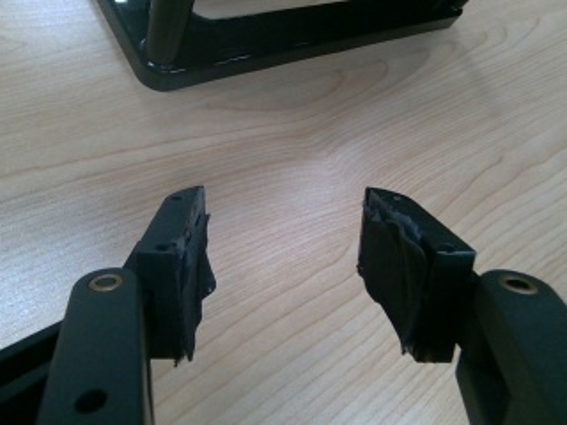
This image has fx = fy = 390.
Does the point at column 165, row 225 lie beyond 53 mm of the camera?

Yep.

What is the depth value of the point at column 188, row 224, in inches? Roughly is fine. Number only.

3

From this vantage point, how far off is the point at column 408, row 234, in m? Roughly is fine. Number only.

0.08

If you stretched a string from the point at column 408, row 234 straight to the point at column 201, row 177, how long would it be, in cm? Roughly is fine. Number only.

11

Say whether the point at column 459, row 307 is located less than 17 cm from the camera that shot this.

Yep.

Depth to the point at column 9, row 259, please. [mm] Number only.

130

